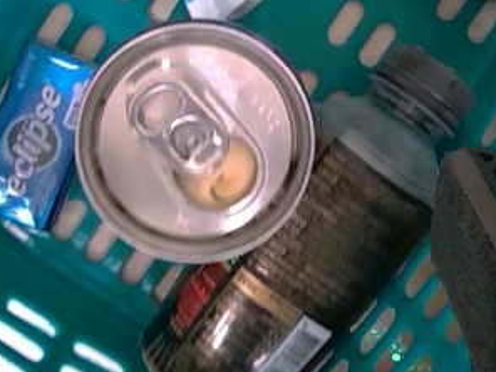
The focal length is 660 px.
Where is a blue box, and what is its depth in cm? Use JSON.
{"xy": [25, 171], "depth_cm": 27.3}
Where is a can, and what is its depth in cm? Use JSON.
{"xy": [196, 119], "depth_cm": 14.8}
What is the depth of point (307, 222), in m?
0.237
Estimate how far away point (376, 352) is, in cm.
24.6
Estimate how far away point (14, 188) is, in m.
0.273
